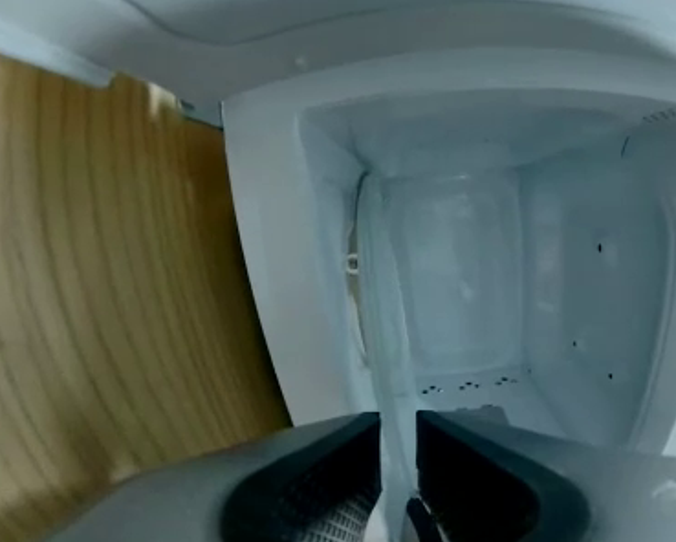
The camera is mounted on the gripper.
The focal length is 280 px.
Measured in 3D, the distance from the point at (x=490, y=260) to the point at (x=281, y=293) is 11.0 inches.
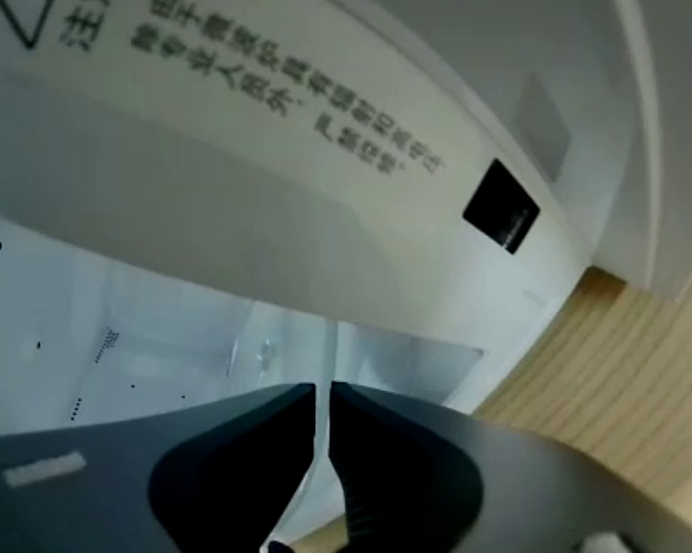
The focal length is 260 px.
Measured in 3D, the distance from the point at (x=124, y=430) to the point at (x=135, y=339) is 11.6 inches.
